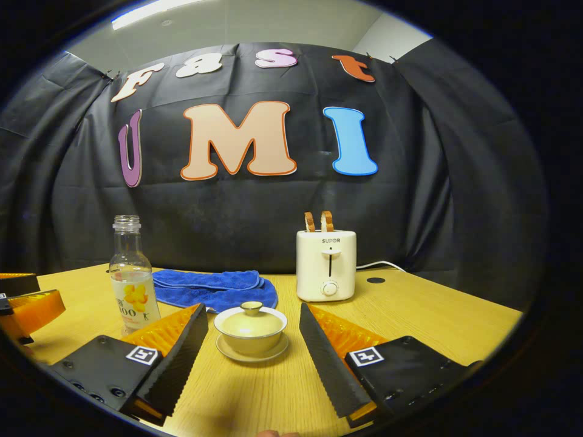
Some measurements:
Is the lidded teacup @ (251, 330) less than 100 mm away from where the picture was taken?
no
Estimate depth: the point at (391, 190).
about 631 mm
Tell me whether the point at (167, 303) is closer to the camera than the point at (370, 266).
yes
